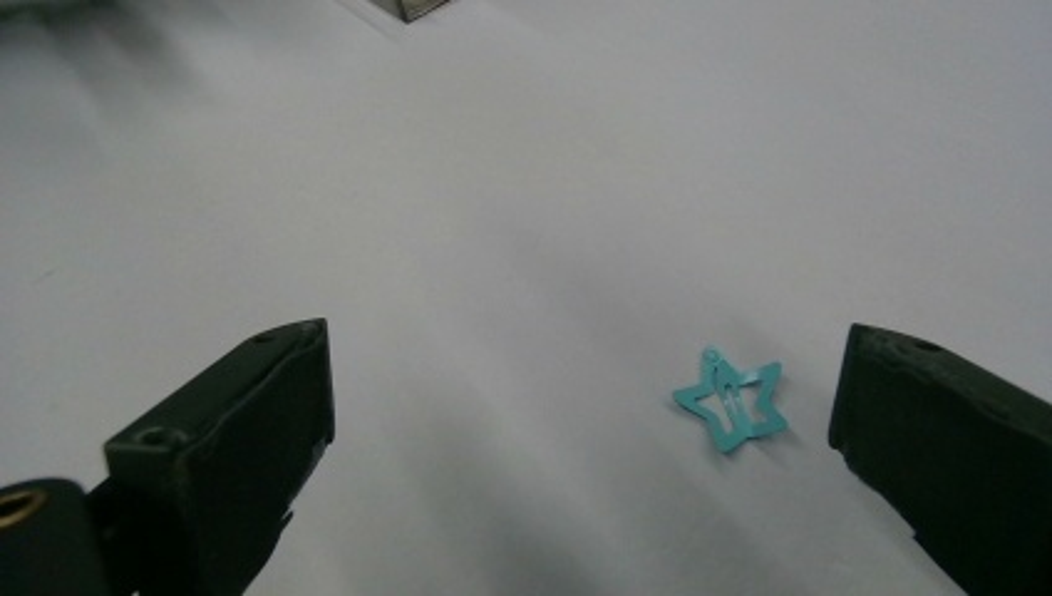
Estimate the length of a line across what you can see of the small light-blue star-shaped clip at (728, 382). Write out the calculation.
Physical span: about 2.5 cm
Endpoints: (703, 354), (772, 432)
Span in pixels = sqrt((772 - 703)^2 + (432 - 354)^2) = 104 px
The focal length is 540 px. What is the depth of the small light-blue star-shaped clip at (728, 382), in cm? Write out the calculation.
Distance = focal length * physical span / span in pixels = 540 * 2.5 / 104 = 13.0 cm
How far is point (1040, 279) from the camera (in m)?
0.149
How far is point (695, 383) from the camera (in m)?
0.141
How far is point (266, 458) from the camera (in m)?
0.069
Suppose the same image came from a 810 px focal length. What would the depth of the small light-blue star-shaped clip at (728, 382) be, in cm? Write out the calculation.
Distance = focal length * physical span / span in pixels = 810 * 2.5 / 104 = 19.5 cm
